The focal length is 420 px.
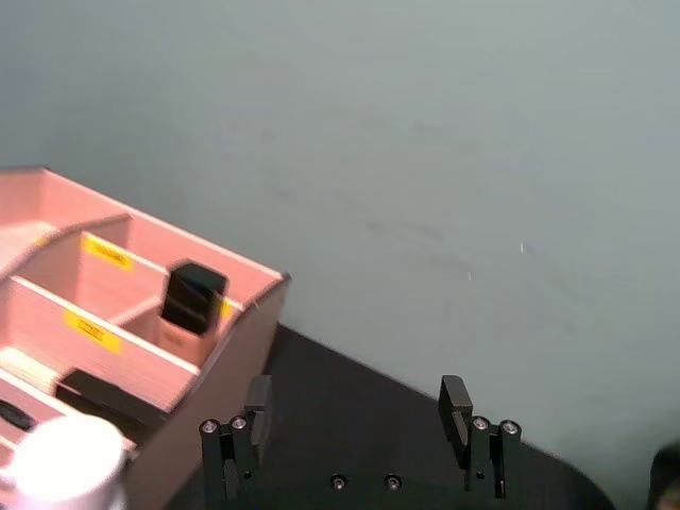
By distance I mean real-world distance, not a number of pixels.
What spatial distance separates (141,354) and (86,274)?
12.3 cm

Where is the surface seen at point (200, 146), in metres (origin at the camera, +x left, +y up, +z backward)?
(0.176, 0.140, -0.535)

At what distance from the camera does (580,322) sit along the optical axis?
1.462 feet

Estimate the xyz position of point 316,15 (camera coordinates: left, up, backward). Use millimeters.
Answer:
(23, 258, -448)

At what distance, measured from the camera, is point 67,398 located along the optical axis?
0.908ft

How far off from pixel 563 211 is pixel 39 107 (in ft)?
2.325

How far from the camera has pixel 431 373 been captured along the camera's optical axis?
51.5 centimetres

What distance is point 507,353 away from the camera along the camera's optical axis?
47.9 centimetres

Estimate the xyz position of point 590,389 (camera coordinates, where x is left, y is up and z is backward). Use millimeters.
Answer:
(-281, -149, -460)

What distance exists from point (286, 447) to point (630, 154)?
1.373 ft

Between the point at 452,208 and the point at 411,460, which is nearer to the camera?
the point at 411,460

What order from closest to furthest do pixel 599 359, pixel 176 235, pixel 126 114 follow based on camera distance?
pixel 176 235 → pixel 599 359 → pixel 126 114

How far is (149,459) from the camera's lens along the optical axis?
23.1 cm

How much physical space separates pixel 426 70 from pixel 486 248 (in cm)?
19.8

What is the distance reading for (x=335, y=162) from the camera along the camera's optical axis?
0.484 meters

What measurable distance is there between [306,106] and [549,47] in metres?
0.252

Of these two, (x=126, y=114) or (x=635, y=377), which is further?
(x=126, y=114)

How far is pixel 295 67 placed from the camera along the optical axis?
469 millimetres

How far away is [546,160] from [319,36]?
273 millimetres

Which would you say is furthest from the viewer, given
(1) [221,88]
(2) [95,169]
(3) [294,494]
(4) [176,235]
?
(2) [95,169]

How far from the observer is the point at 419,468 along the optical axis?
39.3cm

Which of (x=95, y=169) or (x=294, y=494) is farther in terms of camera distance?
(x=95, y=169)

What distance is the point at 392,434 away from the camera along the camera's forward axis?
16.66 inches
